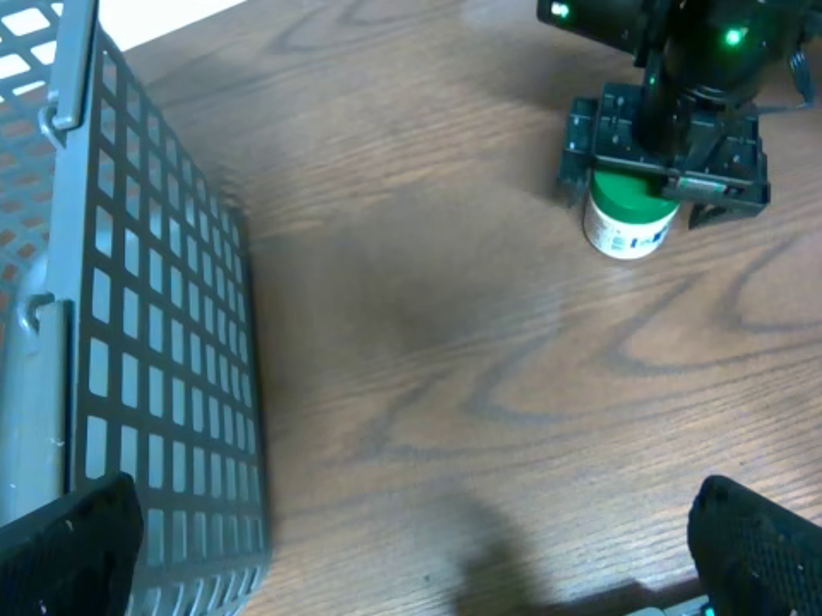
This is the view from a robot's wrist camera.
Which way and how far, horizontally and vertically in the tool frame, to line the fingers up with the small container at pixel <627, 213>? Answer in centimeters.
Right by 14.4 centimeters; down by 3.6 centimeters
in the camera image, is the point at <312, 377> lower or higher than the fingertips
Higher
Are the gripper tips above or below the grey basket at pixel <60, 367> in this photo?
Below
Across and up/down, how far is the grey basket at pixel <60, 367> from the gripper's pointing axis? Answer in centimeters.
Left by 12.7 centimeters; down by 3.4 centimeters
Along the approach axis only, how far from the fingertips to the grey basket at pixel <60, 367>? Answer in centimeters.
9.8 centimeters
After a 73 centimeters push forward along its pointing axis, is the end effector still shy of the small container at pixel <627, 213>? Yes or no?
No
